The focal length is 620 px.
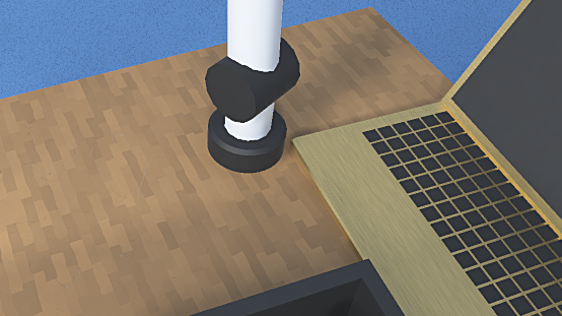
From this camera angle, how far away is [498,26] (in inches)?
99.05

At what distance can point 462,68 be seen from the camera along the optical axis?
2.308m

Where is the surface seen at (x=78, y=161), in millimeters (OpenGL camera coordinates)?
(-214, -3, -635)

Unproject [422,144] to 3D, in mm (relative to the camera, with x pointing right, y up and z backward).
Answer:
(152, 14, -693)

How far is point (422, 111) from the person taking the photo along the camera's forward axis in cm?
73.3

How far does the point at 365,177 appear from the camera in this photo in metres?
0.652

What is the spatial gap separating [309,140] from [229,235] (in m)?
0.149

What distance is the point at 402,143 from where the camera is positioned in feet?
2.266

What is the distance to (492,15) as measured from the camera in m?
2.566

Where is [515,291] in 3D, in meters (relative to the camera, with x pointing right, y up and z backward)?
(0.209, -0.119, -0.577)

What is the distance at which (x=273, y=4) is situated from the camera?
0.531m

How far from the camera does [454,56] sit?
92.70 inches

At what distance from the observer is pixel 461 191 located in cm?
65.2
